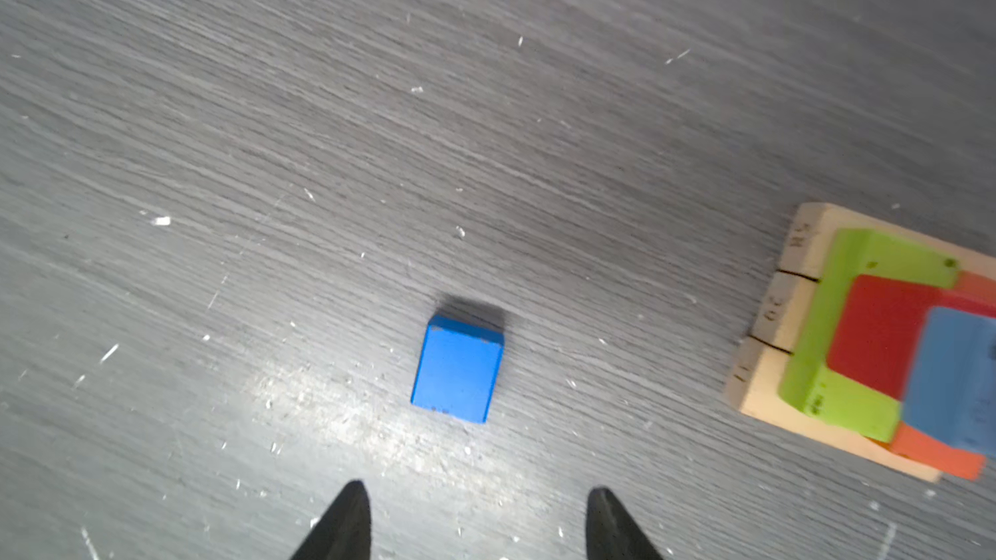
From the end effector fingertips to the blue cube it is seven centimetres.
